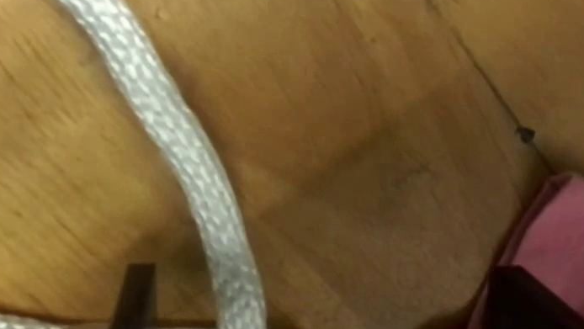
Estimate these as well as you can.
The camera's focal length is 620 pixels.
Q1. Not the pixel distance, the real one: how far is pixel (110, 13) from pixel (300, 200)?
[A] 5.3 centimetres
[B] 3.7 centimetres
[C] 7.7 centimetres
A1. C

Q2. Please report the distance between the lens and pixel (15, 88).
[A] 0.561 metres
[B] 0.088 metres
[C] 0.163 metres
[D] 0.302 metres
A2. C

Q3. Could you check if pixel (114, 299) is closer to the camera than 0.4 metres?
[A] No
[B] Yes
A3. B

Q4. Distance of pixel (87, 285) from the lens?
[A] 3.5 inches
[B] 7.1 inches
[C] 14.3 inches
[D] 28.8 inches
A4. B

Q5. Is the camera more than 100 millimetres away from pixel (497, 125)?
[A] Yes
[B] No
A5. A

